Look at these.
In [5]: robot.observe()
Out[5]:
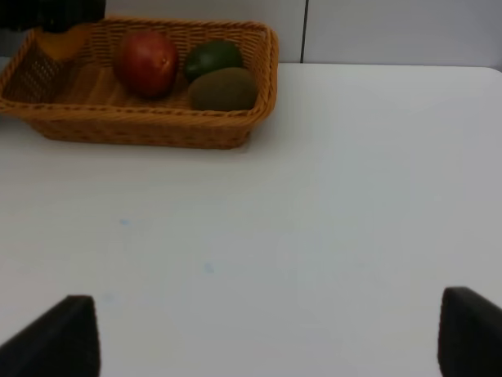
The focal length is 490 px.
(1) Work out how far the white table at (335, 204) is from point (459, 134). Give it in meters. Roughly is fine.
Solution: 0.19 metres
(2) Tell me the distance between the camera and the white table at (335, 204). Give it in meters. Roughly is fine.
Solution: 0.50 metres
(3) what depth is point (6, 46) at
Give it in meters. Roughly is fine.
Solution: 0.67 metres
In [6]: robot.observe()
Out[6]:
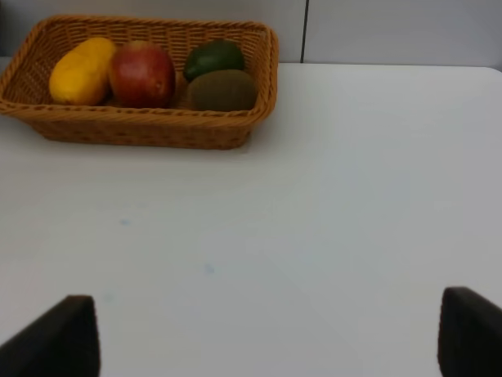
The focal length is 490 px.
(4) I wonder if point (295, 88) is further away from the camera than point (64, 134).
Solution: yes
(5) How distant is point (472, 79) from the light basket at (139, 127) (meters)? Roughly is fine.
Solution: 0.44 metres
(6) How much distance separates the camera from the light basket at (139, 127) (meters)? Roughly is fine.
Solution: 0.51 metres
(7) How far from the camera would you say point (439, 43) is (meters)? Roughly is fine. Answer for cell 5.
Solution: 0.66 metres
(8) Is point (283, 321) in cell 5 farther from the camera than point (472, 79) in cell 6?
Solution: no
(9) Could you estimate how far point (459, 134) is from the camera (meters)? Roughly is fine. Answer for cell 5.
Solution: 0.57 metres
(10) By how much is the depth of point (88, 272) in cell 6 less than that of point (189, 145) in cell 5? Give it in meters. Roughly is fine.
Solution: 0.11 metres
